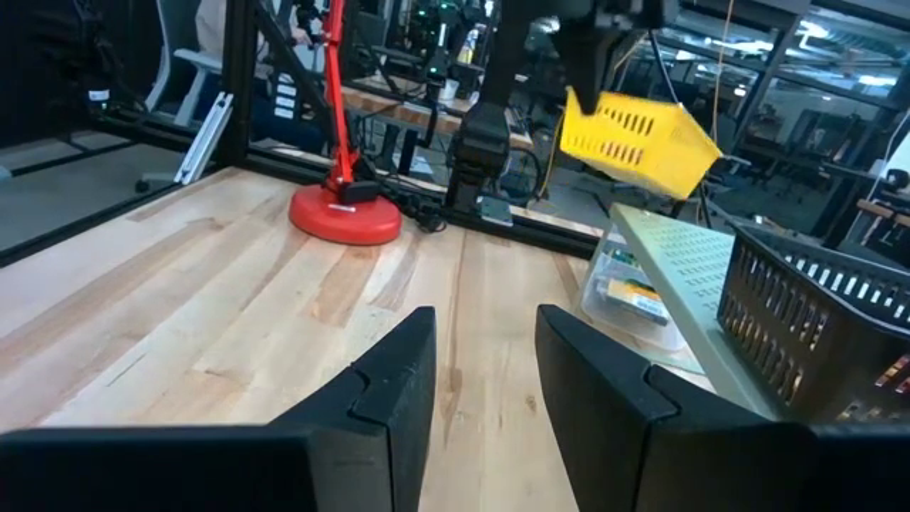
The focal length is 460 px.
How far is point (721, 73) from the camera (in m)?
4.01
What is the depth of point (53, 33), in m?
0.65
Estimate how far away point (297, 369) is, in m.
0.36
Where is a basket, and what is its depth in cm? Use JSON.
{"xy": [640, 141], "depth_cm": 40.1}
